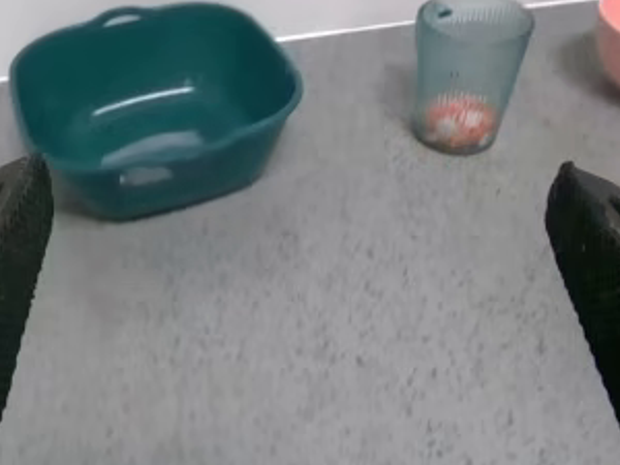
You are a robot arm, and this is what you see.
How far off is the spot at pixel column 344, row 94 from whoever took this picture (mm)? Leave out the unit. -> 628
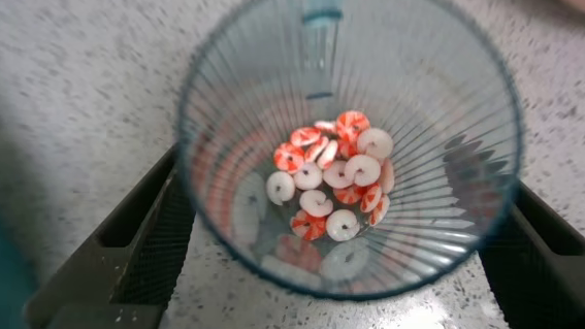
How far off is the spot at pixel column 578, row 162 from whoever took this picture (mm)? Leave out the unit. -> 181
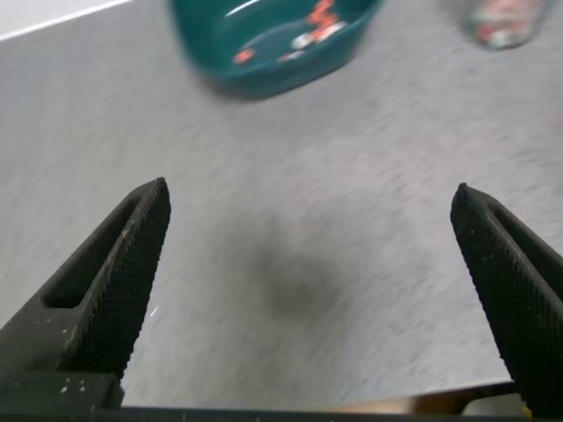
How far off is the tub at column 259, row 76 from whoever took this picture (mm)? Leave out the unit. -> 363
